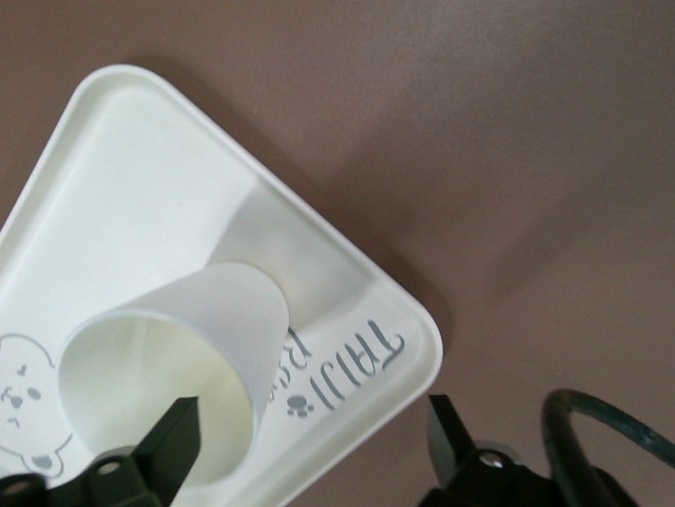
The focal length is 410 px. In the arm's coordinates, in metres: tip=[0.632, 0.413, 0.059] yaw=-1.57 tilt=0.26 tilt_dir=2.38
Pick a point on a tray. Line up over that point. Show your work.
Tray: pixel (141, 194)
Spot straight below the gripper: (337, 336)
Offset right in the image ≈ -0.100 m
Offset up in the image ≈ 0.075 m
Image right, in the arm's axes = (cos(yaw), sin(yaw)) = (cos(-1.57), sin(-1.57)) = (0.001, -1.000)
Image up, in the arm's axes = (-sin(yaw), cos(yaw)) = (1.000, 0.001)
Move = offset right · image right + offset up · image up = -0.100 · (0.001, -1.000) + 0.075 · (1.000, 0.001) = (0.075, 0.100) m
Target = tip + move = (0.632, 0.413) + (0.075, 0.100) = (0.707, 0.513) m
Distance to move = √(0.075² + 0.100²) = 0.125 m
Already lined up (within 0.02 m)? 0.125 ≥ 0.02, so no
